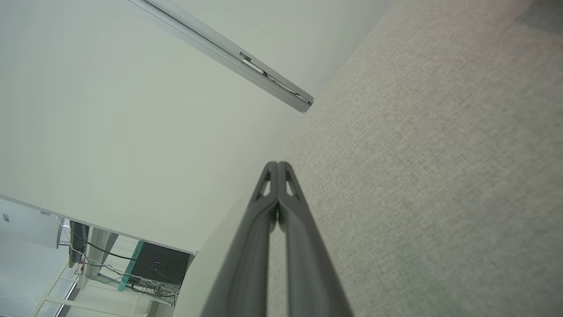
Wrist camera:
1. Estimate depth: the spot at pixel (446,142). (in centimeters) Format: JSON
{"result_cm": 14.7}
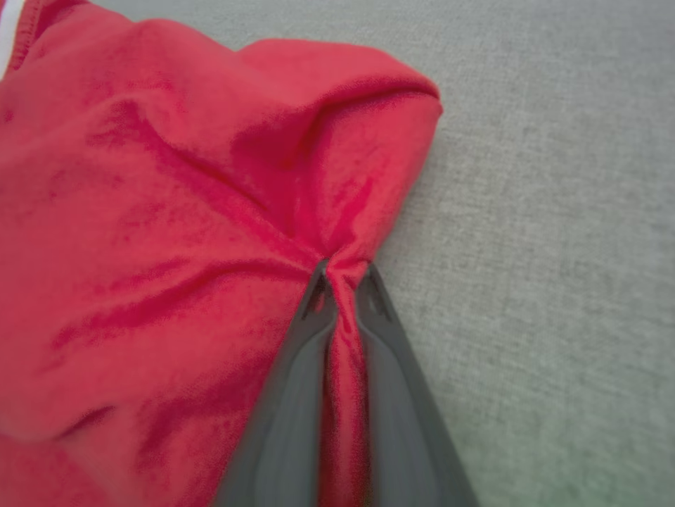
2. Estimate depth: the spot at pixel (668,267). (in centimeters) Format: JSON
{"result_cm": 8.3}
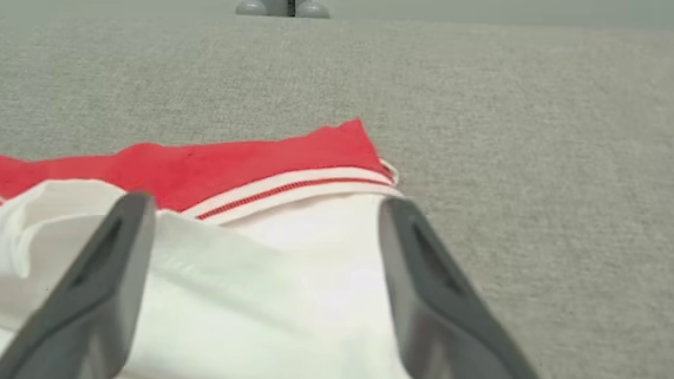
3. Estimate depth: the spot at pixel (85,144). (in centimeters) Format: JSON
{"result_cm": 24.1}
